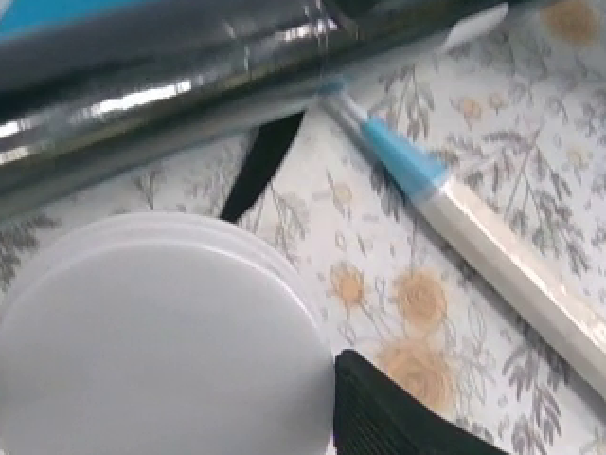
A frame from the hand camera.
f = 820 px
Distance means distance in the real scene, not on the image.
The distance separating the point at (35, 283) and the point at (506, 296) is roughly 32.5 centimetres.
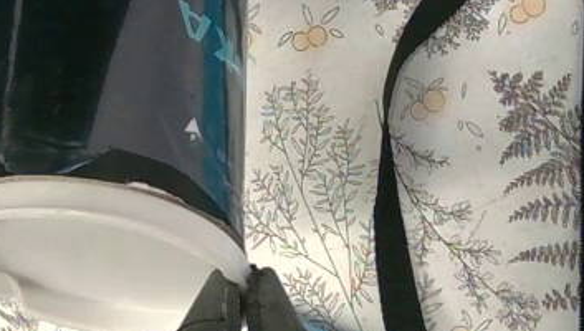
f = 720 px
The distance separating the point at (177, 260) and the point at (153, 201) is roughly 2.9 centimetres.
